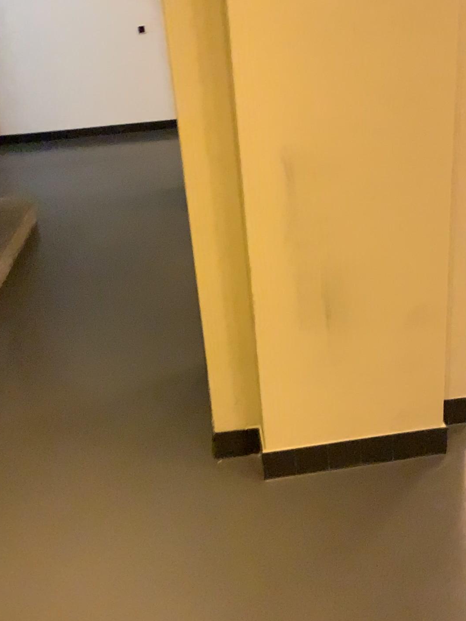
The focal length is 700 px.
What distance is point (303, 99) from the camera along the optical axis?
65.2 inches

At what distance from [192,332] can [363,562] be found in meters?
1.45

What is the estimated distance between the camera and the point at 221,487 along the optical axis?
212cm

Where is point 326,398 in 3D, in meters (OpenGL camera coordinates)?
(0.27, -0.25, -2.03)

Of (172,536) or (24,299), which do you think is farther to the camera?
(24,299)

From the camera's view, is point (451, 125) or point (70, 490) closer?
point (451, 125)

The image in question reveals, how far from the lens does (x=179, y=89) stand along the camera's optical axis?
6.10 feet

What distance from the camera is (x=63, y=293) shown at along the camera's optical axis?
11.6 ft

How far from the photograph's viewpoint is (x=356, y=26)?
160cm

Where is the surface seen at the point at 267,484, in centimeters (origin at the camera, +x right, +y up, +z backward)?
(10, -51, -211)

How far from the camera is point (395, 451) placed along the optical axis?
7.06 ft

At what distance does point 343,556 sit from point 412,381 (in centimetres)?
54

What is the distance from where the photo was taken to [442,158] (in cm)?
180

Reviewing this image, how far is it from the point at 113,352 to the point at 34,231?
1718 mm

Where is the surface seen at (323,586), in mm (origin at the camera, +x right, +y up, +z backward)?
(222, -672, -1746)

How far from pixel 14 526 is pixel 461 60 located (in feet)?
5.83

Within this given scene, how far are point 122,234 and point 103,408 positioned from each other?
6.13 feet

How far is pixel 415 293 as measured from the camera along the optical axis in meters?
1.95

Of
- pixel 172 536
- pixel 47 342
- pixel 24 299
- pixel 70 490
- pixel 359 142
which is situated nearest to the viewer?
pixel 359 142

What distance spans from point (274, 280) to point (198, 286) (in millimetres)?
263

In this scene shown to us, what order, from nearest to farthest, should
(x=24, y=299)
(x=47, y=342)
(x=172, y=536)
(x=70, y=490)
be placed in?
(x=172, y=536) → (x=70, y=490) → (x=47, y=342) → (x=24, y=299)

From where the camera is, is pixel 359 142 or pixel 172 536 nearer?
pixel 359 142

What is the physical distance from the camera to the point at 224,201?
6.10 ft
